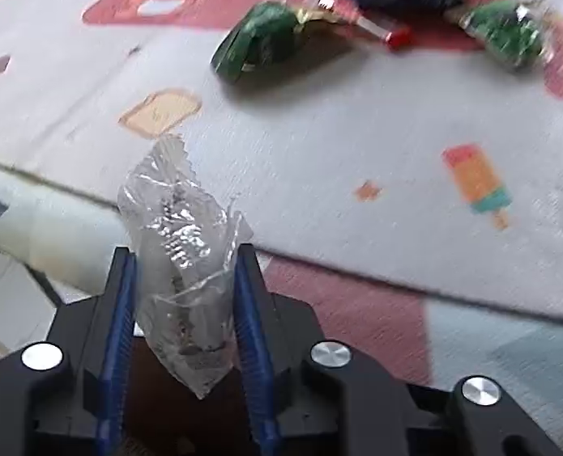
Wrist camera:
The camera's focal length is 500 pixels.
distance camera pixel (336, 261)
[meters] Round it. Answer in a sentence.

The distance between the camera and pixel (336, 261) comes out to 0.21m.

distance camera pixel (130, 217)
[meters] Round it. Answer in a sentence.

The distance between the camera and pixel (130, 217) comes out to 0.13m.

distance camera pixel (309, 217)
[meters] Round it. Answer in a sentence.

The distance between the camera and pixel (309, 217) comes out to 0.22m.

distance camera pixel (202, 322)
[meters] Round it. Answer in a sentence.

The distance between the camera and pixel (202, 322) comes out to 0.12m.

distance camera pixel (492, 237)
[meters] Round it. Answer in a sentence.

The distance between the camera and pixel (492, 237) comes out to 0.20m.

